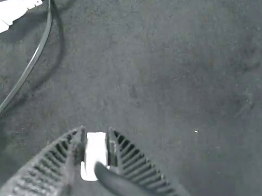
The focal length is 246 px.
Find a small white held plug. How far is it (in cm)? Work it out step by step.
Pixel: (94, 153)
Edge pixels: (84, 156), (107, 156)
Size in pixels = 107 - 84 = 23 px
Physical size ≈ 1.1 cm
Distance = focal length * physical size / size in pixels = 246 * 1.1 / 23 = 11.8 cm
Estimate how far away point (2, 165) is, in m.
0.219
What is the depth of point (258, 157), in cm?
21.4
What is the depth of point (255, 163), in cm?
21.4
